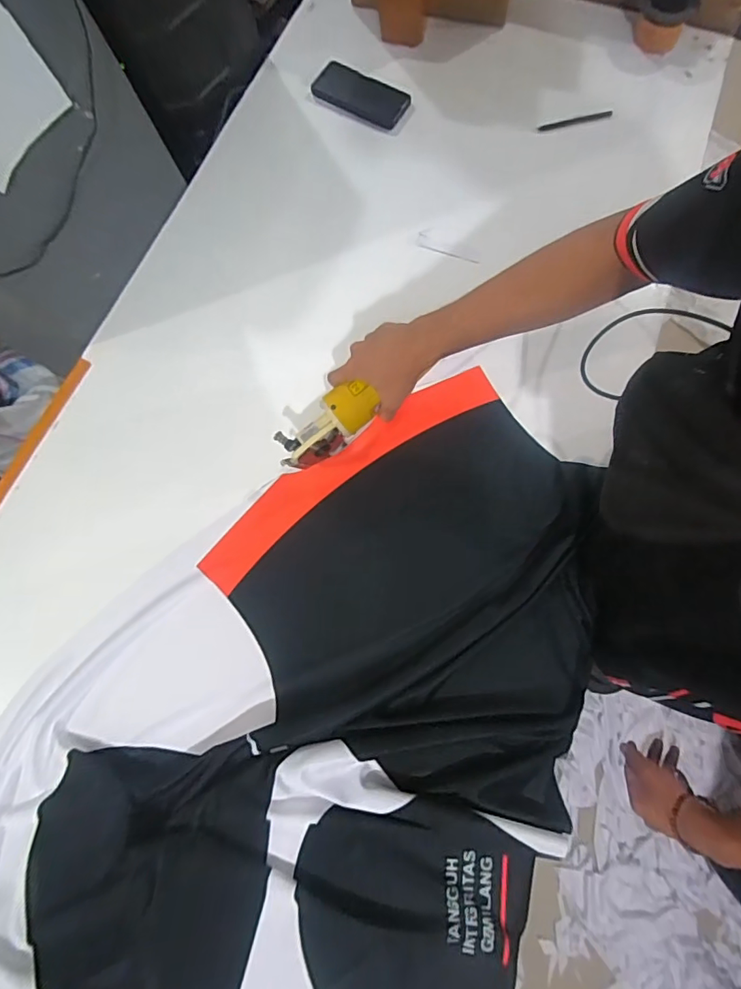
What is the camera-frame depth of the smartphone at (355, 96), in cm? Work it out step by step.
Edge pixels: (316, 77), (404, 116)
Real size across the view ≈ 16.7 cm
Apparent size = sqrt((404 - 316)^2 + (116 - 77)^2) = 96 px
Focal length ≈ 480 px
Distance from the camera = focal length * real size / apparent size = 480 * 16.7 / 96 = 83.5 cm
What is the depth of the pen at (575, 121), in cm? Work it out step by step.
Edge pixels: (536, 130), (613, 113)
Real size across the view ≈ 13.8 cm
Apparent size = sqrt((613 - 536)^2 + (130 - 113)^2) = 79 px
Distance from the camera = focal length * real size / apparent size = 480 * 13.8 / 79 = 83.8 cm
